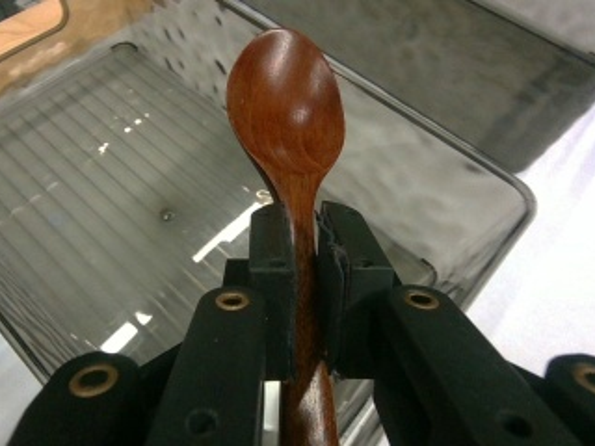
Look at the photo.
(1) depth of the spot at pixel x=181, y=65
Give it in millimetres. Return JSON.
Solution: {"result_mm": 250}
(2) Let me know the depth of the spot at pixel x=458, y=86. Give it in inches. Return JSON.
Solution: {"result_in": 9.4}
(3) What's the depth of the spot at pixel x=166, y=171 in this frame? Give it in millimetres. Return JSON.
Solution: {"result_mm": 224}
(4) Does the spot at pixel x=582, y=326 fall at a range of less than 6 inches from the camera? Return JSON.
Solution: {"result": false}
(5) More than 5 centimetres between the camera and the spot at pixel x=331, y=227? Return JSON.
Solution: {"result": true}
